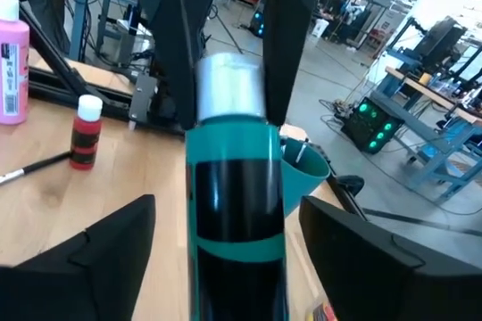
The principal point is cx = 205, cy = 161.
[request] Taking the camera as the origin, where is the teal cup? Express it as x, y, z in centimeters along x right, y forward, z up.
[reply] (12.3, 35.5, -2.9)
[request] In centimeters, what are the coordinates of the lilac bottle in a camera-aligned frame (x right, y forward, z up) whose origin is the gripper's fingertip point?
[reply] (-24.4, 22.6, 16.8)
